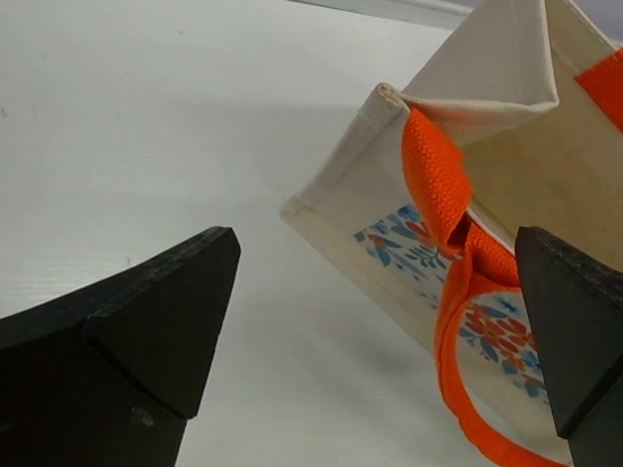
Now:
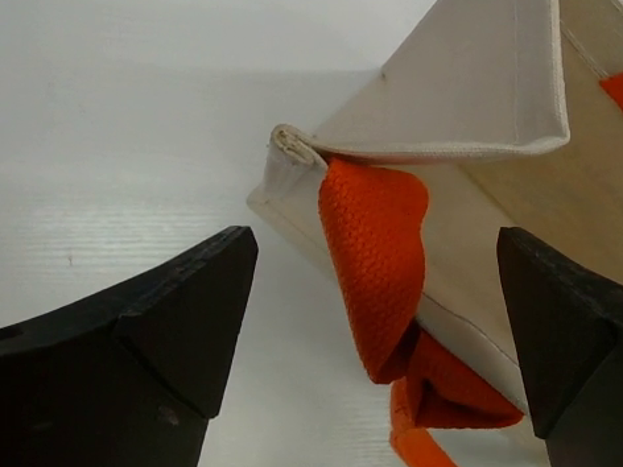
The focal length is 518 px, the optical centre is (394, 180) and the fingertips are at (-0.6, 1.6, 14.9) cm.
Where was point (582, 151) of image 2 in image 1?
[564, 139]
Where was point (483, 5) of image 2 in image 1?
[490, 31]
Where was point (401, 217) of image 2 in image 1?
[454, 158]
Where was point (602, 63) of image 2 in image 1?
[575, 64]
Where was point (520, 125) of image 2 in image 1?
[525, 97]
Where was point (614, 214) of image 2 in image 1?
[590, 191]
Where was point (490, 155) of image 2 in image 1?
[509, 110]
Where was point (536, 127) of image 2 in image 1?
[536, 97]
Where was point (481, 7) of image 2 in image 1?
[488, 32]
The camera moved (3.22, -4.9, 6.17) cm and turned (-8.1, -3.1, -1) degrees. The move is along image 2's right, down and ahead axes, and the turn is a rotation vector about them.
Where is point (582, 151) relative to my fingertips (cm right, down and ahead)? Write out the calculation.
In image 1: (564, 139)
Lens distortion: small
Without the rotation = (564, 139) rotated by (8.1, 3.1, 1) degrees = (601, 66)
Shift in y = 66 - 151 = -85 px
Pixels from centre = 66 - 180 = -114 px
Depth = (focal length * move down - pixels from centre * move ahead) / shift = (518 * (-4.9) - (-114) * 6.17) / (-85) = (-2538.2 - (-703.38)) / (-85) = -1834.82 / (-85) = 21.6 cm
Right of the camera = (x - centre x) * depth / focal length = (582 - 394) * 21.6 / 518 = 7.8 cm
Down from the camera = (y - centre y) * depth / focal length = (151 - 180) * 21.6 / 518 = -1.2 cm
From the fingertips = (right, down, depth) - fingertips = (7.8, -1.2, 21.6) - (-0.6, 1.6, 14.9) = (8.4, -2.8, 6.7) cm
Between the fingers? no
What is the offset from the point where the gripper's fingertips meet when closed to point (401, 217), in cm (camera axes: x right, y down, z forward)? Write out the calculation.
In image 1: (454, 158)
Lens distortion: small
Without the rotation = (454, 158) rotated by (8.1, 3.1, 1) degrees = (485, 85)
Shift in y = 85 - 217 = -132 px
Pixels from centre = 85 - 180 = -95 px
Depth = (focal length * move down - pixels from centre * move ahead) / shift = (518 * (-4.9) - (-95) * 6.17) / (-132) = (-2538.2 - (-586.15)) / (-132) = -1952.05 / (-132) = 14.8 cm
Right of the camera = (x - centre x) * depth / focal length = (401 - 394) * 14.8 / 518 = 0.2 cm
Down from the camera = (y - centre y) * depth / focal length = (217 - 180) * 14.8 / 518 = 1.1 cm
From the fingertips = (right, down, depth) - fingertips = (0.2, 1.1, 14.8) - (-0.6, 1.6, 14.9) = (0.8, -0.5, -0.1) cm
Between the fingers? yes
